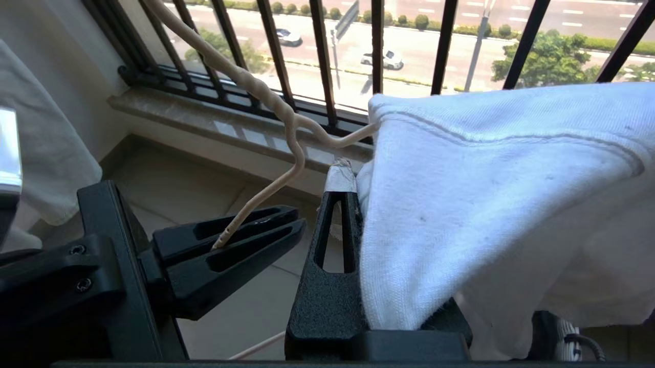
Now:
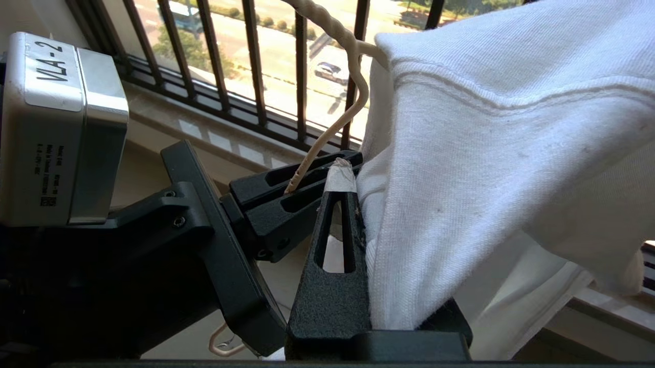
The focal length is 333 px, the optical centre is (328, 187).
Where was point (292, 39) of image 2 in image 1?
[310, 22]
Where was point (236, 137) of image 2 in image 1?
[269, 131]
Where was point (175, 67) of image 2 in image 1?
[203, 70]
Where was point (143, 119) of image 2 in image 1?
[180, 125]
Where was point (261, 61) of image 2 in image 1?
[283, 50]
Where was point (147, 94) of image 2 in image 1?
[181, 100]
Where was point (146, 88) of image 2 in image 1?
[179, 94]
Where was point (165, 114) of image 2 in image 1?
[200, 117]
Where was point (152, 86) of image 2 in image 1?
[184, 92]
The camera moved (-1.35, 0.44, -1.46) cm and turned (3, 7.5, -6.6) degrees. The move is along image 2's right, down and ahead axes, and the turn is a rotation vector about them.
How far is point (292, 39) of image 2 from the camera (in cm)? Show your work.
Same point in image 1: (310, 22)
Lens distortion: small
Without the rotation = (310, 22) rotated by (-3, -7.5, 6.6) degrees = (285, 38)
Shift in x = 285 - 292 = -7 px, too small to triangulate
Estimated depth ~ 70.8 cm
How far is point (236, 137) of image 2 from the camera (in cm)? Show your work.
Same point in image 1: (269, 131)
Lens distortion: small
Without the rotation = (269, 131) rotated by (-3, -7.5, 6.6) degrees = (230, 138)
Shift in x = 230 - 236 = -6 px, too small to triangulate
Estimated depth ~ 93.8 cm
